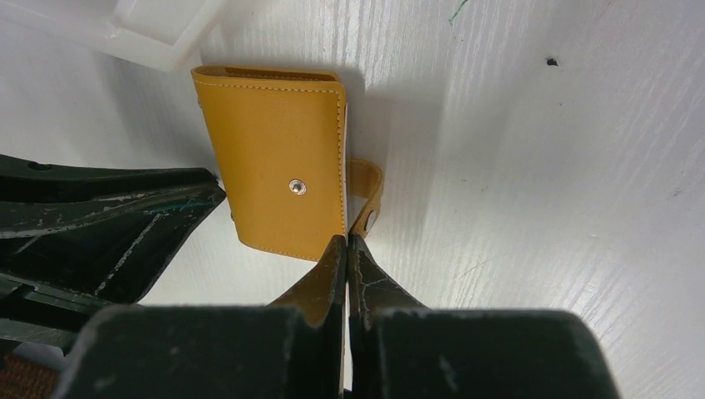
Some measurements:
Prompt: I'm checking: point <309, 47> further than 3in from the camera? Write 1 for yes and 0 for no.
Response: 1

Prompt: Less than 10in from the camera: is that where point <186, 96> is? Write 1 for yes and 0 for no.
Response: 1

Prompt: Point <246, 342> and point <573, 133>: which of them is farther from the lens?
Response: Point <573, 133>.

